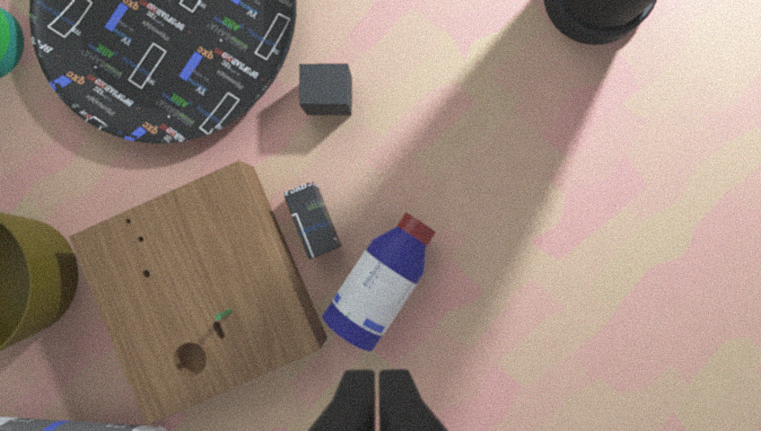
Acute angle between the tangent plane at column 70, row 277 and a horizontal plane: 82 deg
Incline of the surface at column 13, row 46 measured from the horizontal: 90 deg
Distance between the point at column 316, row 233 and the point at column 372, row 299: 7 cm
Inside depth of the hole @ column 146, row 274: 1 cm
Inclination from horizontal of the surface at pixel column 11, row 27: 89 deg
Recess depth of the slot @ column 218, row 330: 1 cm
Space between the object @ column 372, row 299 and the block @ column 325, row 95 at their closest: 10 cm
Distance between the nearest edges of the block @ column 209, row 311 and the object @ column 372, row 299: 1 cm
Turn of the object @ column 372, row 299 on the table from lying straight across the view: 56 deg
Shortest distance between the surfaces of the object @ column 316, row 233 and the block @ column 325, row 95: 6 cm
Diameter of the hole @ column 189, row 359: 3 cm
